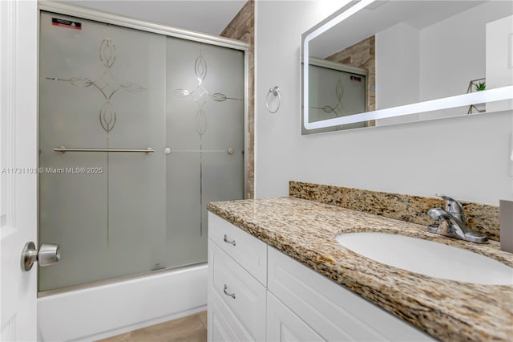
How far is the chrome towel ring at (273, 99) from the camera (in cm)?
177.1
